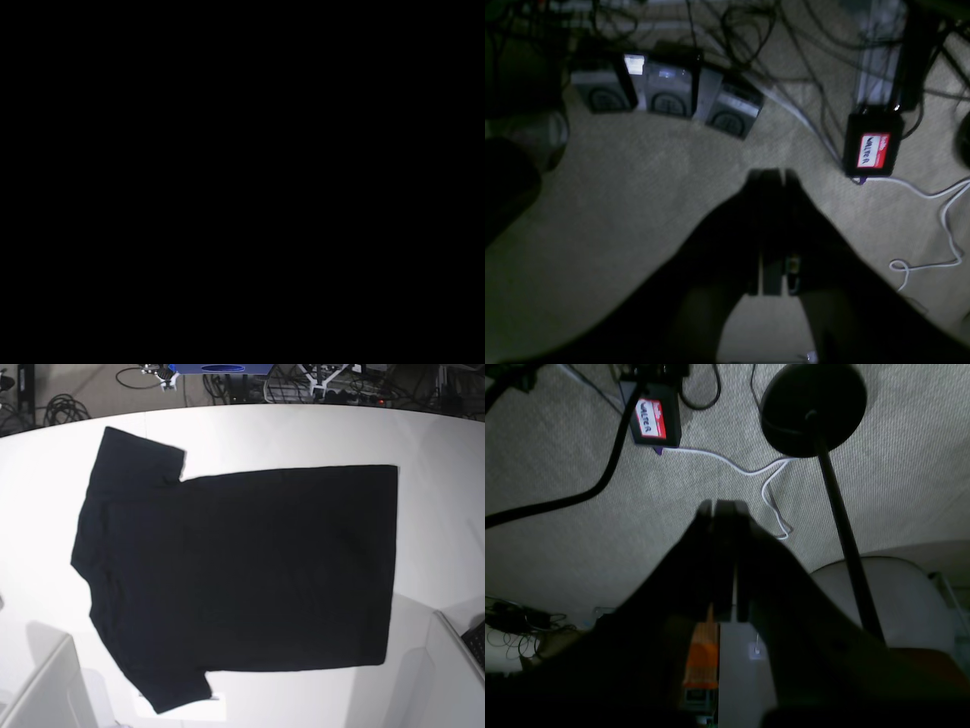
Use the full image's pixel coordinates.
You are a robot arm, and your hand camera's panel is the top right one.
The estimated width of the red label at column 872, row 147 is five centimetres.
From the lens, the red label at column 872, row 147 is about fifty-three centimetres away.
